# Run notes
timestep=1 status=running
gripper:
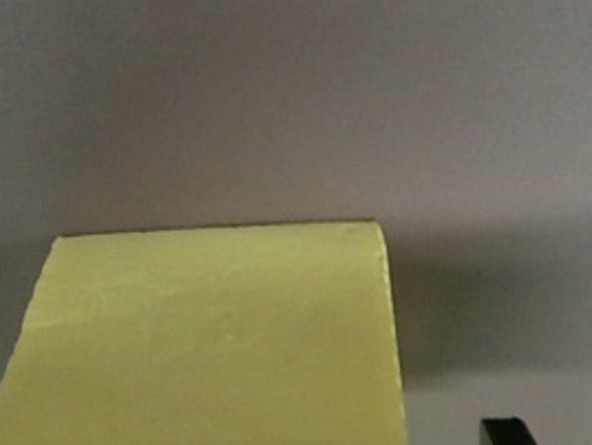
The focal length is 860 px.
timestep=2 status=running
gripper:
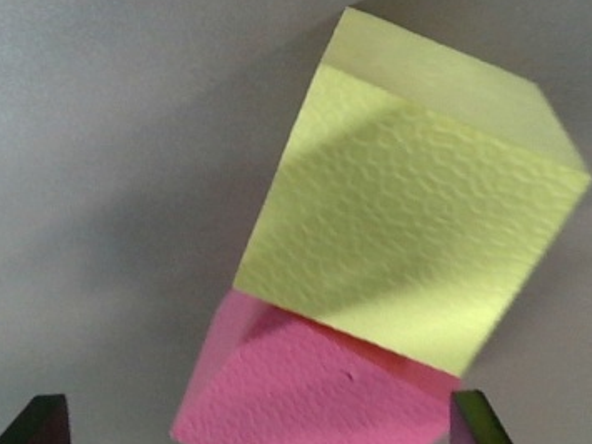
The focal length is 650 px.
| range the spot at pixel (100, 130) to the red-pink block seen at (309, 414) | 0.111 m |
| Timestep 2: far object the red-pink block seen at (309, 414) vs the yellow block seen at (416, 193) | the red-pink block |
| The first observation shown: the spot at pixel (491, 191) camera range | 0.152 m |
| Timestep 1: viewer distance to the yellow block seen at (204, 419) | 0.124 m |
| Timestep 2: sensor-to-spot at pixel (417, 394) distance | 0.170 m |
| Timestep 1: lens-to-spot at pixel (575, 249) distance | 0.160 m |
